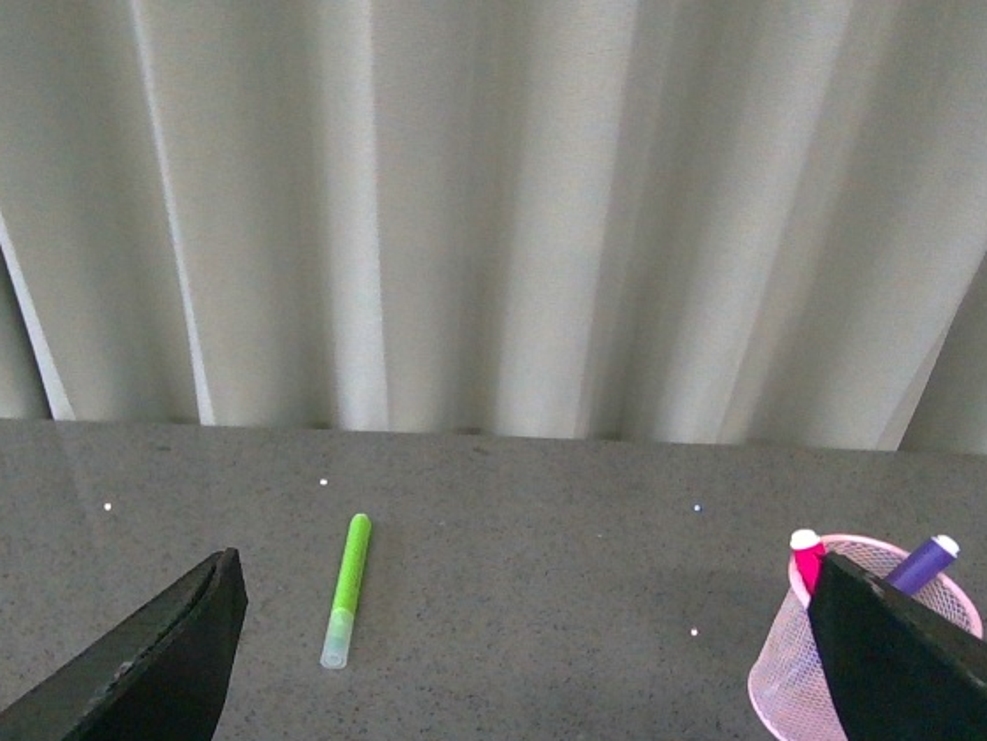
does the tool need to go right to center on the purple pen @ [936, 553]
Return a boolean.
True
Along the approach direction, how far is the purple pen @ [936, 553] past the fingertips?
8.3 in
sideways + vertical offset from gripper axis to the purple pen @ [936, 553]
Right by 9.7 in, down by 6.7 in
